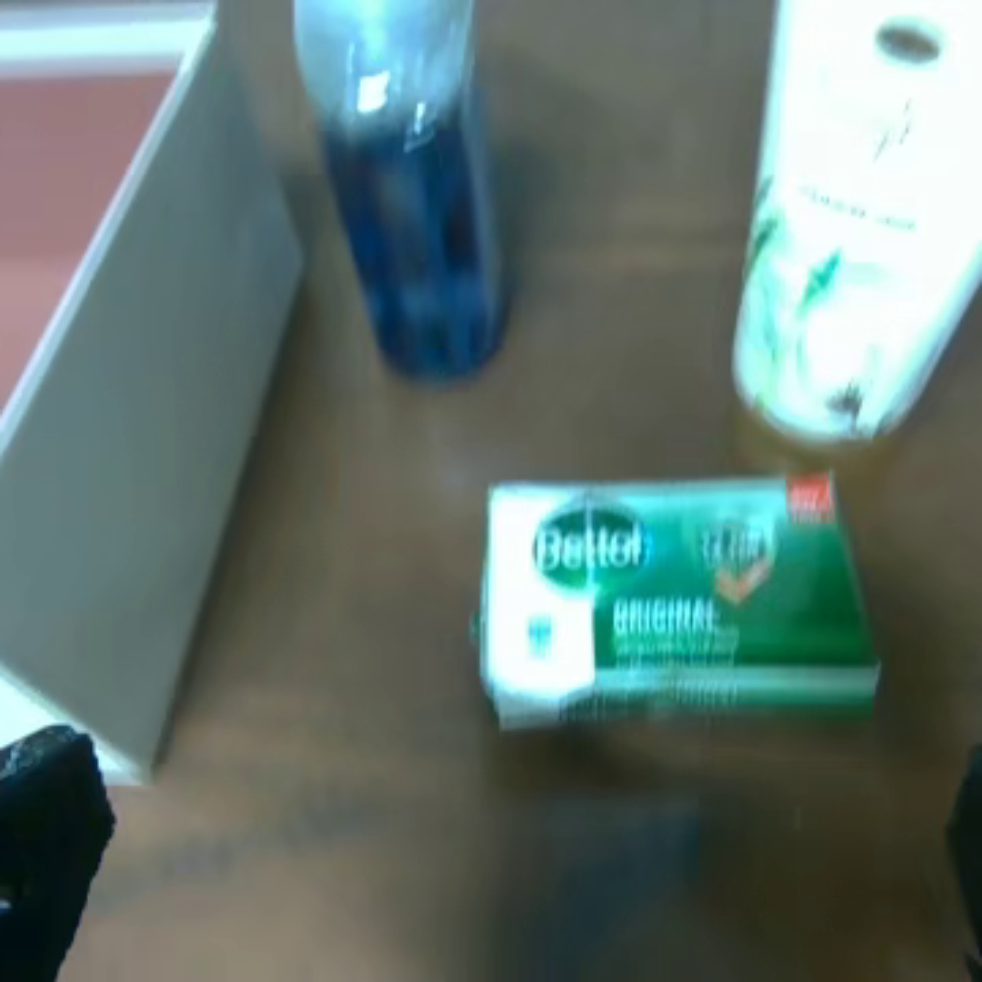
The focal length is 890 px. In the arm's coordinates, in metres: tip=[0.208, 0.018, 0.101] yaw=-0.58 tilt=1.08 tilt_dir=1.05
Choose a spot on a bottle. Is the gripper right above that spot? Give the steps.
Bottle: pixel (388, 50)
Where the gripper would land: (573, 975)
Offset right in the picture ≈ -0.031 m
Offset up in the picture ≈ 0.173 m
Picture right, in the arm's axes = (cos(yaw), sin(yaw)) = (cos(-0.58), sin(-0.58)) = (0.836, -0.548)
Picture up, in the arm's axes = (-sin(yaw), cos(yaw)) = (0.548, 0.836)
Move = offset right · picture right + offset up · picture up = -0.031 · (0.836, -0.548) + 0.173 · (0.548, 0.836) = (0.069, 0.162) m
Target = tip + move = (0.208, 0.018) + (0.069, 0.162) = (0.277, 0.180) m
Distance to move = √(0.069² + 0.162²) = 0.176 m
Lined up (within 0.02 m)? 0.176 ≥ 0.02, so no
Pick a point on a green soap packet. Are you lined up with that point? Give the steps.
Green soap packet: pixel (672, 601)
Where the gripper would land: (573, 975)
Offset right in the picture ≈ 0.026 m
Offset up in the picture ≈ 0.070 m
Picture right, in the arm's axes = (cos(yaw), sin(yaw)) = (cos(-0.58), sin(-0.58)) = (0.836, -0.548)
Picture up, in the arm's axes = (-sin(yaw), cos(yaw)) = (0.548, 0.836)
Move = offset right · picture right + offset up · picture up = 0.026 · (0.836, -0.548) + 0.070 · (0.548, 0.836) = (0.060, 0.044) m
Target = tip + move = (0.208, 0.018) + (0.060, 0.044) = (0.268, 0.062) m
Distance to move = √(0.060² + 0.044²) = 0.074 m
Lined up (within 0.02 m)? 0.074 ≥ 0.02, so no
